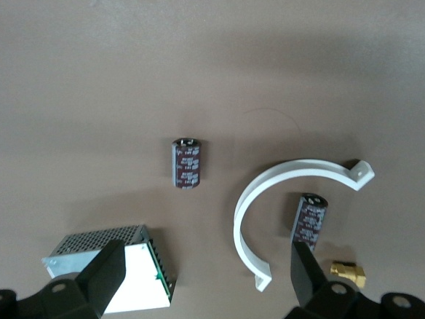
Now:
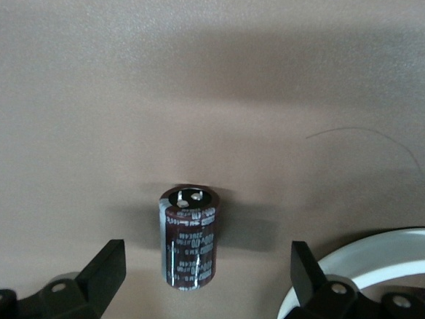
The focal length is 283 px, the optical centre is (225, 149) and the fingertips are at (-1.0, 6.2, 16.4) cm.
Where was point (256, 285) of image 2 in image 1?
[222, 190]
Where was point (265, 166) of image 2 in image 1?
[224, 128]
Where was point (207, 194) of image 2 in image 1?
[195, 141]
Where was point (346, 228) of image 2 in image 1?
[265, 160]
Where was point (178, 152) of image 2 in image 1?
[181, 121]
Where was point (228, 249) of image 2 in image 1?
[206, 171]
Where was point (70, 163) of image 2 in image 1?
[125, 127]
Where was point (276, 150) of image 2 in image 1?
[229, 119]
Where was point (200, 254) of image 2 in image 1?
[192, 169]
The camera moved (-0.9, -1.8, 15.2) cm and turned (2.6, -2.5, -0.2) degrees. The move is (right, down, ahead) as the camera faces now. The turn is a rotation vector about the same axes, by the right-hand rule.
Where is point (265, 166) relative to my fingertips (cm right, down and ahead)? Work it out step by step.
Match in image 1: (224, 128)
Lens distortion: small
Without the rotation = (224, 128) rotated by (-2.6, 2.5, 0.2) degrees = (236, 141)
Disparity in x = 236 - 265 = -29 px
Pixels from centre = 236 - 225 = 11 px
Depth = (focal length · move right - pixels from centre · move ahead) / disparity = (283 · (-0.9) - 11 · 15.2) / (-29) = (-254.7 - 167.2) / (-29) = -421.9 / (-29) = 14.5 cm
Right of the camera = (x - centre x) · depth / focal length = (265 - 225) · 14.5 / 283 = 2.0 cm
Down from the camera = (y - centre y) · depth / focal length = (166 - 149) · 14.5 / 283 = 0.9 cm
Offset = (right, down, depth) - fingertips = (2.0, 0.9, 14.5) - (-1.0, 6.2, 16.4) = (3.0, -5.3, -1.9) cm
Is that point where the fingertips would close? no
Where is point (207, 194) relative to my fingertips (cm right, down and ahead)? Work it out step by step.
Match in image 1: (195, 141)
Lens distortion: small
Without the rotation = (195, 141) rotated by (-2.6, 2.5, 0.2) degrees = (207, 154)
Disparity in y = 154 - 194 = -40 px
Pixels from centre = 154 - 149 = 5 px
Depth = (focal length · move down - pixels from centre · move ahead) / disparity = (283 · (-1.8) - 5 · 15.2) / (-40) = (-509.4 - 76) / (-40) = -585.4 / (-40) = 14.6 cm
Right of the camera = (x - centre x) · depth / focal length = (207 - 225) · 14.6 / 283 = -0.9 cm
Down from the camera = (y - centre y) · depth / focal length = (194 - 149) · 14.6 / 283 = 2.3 cm
Offset = (right, down, depth) - fingertips = (-0.9, 2.3, 14.6) - (-1.0, 6.2, 16.4) = (0.1, -3.9, -1.8) cm
Is that point where the fingertips would close? no
